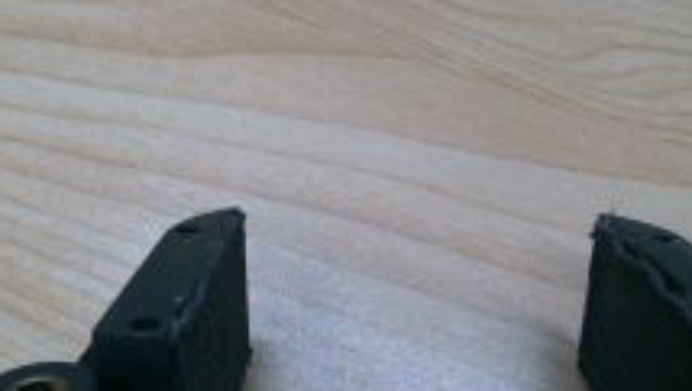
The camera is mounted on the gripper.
Depth to the surface at (415, 198), please. No need to be exact. -> 0.13m
Depth to the surface at (114, 166), please. No need to be exact. -> 0.13m
Depth to the surface at (683, 92), please. No need to be exact. -> 0.14m
Depth to the surface at (286, 221), please. No need to be exact. -> 0.12m
Depth to the surface at (434, 353), please. No need to be exact. -> 0.11m
Depth to the surface at (667, 295), please. No need to be exact. -> 0.07m
